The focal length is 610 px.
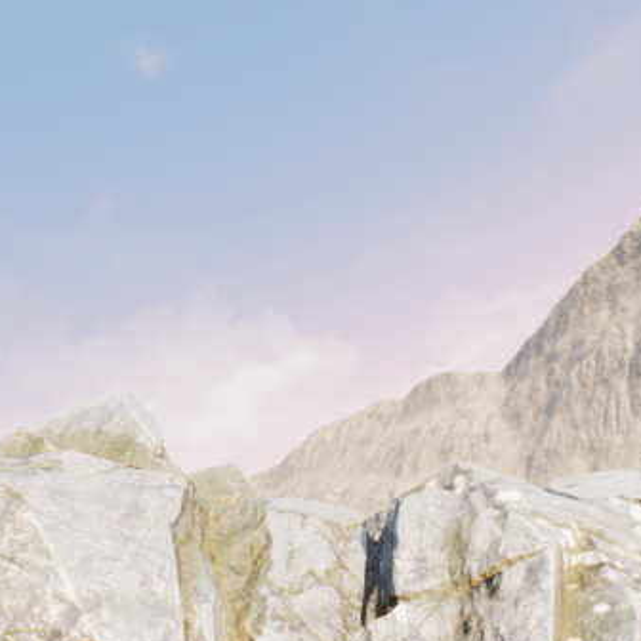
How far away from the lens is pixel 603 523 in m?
14.1

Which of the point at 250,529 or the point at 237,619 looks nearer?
the point at 237,619

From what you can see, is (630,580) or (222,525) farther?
(222,525)

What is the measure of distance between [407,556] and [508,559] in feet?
8.05

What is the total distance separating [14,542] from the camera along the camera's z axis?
39.0 ft

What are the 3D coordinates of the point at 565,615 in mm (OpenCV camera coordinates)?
(4972, 6010, 11714)

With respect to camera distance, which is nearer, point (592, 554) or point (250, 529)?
point (592, 554)

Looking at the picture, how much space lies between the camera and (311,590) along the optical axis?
1418cm

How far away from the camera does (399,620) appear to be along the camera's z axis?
12502 mm

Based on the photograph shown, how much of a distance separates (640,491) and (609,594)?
48.7 ft

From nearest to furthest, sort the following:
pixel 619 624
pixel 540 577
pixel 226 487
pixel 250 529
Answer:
pixel 619 624 → pixel 540 577 → pixel 250 529 → pixel 226 487

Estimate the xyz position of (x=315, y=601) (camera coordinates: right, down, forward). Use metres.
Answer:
(-0.09, 6.69, 13.95)

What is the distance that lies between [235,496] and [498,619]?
12458 millimetres

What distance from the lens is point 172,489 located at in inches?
598

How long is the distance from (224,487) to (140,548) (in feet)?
30.9

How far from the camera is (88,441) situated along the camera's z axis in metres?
16.6

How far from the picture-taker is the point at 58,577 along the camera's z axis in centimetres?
1116

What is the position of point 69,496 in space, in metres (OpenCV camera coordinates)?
(-5.41, 3.91, 13.30)

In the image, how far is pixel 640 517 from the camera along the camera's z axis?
14442mm

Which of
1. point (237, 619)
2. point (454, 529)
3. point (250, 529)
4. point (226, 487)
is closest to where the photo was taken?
point (237, 619)

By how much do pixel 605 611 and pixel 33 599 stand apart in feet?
35.3

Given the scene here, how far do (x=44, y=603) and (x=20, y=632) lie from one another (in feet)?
1.85

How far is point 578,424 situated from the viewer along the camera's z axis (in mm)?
74767
